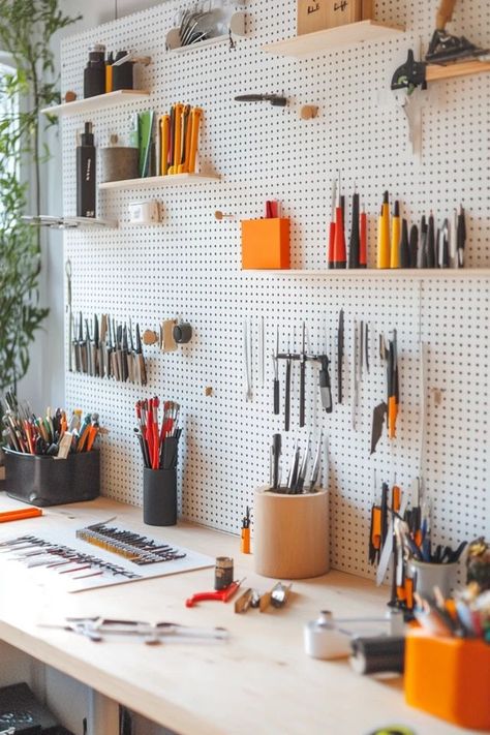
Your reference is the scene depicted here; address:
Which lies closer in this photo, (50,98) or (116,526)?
(116,526)

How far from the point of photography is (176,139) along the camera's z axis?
2.45 meters

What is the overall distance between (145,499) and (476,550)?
3.33ft

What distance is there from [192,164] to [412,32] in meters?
0.67

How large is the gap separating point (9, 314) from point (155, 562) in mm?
1291

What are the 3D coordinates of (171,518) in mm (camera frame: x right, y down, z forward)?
(-177, 362, 2480)

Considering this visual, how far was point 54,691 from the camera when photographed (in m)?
2.81

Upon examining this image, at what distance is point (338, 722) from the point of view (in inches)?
55.2

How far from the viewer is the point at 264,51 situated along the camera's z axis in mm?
2102

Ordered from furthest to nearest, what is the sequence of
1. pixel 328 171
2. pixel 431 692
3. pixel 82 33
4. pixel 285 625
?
pixel 82 33 → pixel 328 171 → pixel 285 625 → pixel 431 692

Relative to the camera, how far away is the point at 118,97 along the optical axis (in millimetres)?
2619

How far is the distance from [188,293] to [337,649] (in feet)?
3.68

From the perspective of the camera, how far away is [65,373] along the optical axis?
119 inches

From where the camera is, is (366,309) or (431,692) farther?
(366,309)

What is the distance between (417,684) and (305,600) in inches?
19.4

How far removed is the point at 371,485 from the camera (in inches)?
81.0

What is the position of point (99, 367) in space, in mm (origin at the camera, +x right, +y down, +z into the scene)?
(-393, 0, 2799)

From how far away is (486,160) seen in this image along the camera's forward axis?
5.90ft

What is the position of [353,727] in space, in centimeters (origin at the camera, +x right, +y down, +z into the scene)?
(14, 48, 139)

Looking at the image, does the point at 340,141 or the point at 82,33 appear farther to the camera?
the point at 82,33

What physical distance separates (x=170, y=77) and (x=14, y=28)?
855 mm

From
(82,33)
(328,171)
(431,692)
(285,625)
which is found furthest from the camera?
(82,33)

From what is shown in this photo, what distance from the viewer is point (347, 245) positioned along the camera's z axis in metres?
2.06
